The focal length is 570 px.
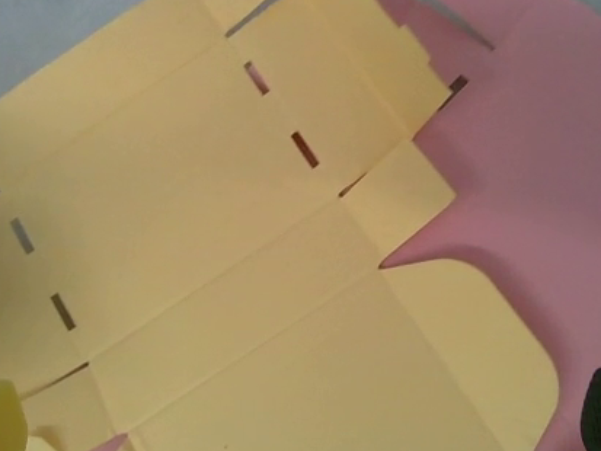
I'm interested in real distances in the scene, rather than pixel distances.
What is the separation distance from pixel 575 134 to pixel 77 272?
0.843 ft

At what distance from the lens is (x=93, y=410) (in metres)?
0.283

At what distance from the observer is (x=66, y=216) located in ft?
1.031

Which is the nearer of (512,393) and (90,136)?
(512,393)

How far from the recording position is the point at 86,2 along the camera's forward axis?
1.164 ft

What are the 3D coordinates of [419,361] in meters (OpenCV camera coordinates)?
(0.052, 0.059, 0.253)

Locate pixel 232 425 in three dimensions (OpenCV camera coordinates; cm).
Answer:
(-3.1, 9.1, 26.5)

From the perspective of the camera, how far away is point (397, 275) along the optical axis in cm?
26.4

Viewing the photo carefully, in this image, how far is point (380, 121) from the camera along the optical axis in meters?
0.279

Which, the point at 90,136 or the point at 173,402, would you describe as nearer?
the point at 173,402

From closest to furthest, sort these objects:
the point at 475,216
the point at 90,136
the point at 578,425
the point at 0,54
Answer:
the point at 578,425 → the point at 475,216 → the point at 90,136 → the point at 0,54

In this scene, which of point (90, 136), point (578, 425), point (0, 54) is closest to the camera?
point (578, 425)

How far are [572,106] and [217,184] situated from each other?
176mm

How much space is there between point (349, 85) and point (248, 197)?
0.076 metres

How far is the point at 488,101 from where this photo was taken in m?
0.272

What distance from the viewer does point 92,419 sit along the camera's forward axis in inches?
11.12

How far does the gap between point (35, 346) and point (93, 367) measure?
3.7 cm

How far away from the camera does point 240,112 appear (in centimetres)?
29.6

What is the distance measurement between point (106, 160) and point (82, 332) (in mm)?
92

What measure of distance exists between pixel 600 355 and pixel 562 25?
0.496 feet

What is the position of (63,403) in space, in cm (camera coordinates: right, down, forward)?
(-11.8, 8.9, 28.8)

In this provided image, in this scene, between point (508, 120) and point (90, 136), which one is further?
point (90, 136)

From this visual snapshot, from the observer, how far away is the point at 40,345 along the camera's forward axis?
0.984ft
